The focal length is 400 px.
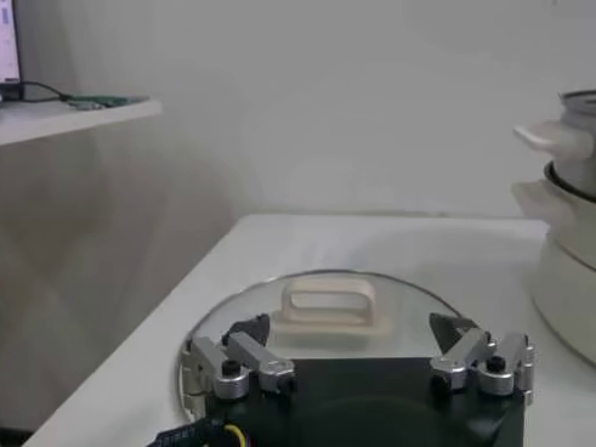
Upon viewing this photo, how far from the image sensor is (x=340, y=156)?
2.264ft

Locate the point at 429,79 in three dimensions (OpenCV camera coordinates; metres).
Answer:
(0.207, -0.225, 0.611)

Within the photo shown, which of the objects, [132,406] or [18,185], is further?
[18,185]

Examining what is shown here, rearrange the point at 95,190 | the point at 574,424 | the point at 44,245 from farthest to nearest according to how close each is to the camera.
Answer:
the point at 44,245 > the point at 95,190 > the point at 574,424

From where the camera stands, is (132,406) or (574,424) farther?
(132,406)

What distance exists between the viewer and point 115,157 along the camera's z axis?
79.4cm

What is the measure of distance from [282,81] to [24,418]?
1.169m

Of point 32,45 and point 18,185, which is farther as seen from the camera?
point 18,185

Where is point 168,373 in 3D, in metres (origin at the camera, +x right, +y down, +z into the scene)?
(-0.118, 0.138, 0.375)

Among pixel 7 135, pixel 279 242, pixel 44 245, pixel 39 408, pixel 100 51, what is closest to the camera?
pixel 7 135

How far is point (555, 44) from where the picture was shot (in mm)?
551

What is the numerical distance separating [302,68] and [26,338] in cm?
94.4

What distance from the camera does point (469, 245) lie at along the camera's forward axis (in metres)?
0.565

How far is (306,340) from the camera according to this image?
393 mm

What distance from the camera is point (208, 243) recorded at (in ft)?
2.681

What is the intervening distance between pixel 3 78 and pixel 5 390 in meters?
0.877

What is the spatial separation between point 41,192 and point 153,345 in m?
0.619

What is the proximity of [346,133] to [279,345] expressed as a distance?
404 mm

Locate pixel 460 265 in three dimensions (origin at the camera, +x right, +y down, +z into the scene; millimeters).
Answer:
(218, 56, 517)

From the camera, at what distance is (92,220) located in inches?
33.84

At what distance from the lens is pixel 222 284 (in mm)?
516

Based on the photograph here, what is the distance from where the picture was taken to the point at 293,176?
72.5 centimetres

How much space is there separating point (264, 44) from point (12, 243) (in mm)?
718
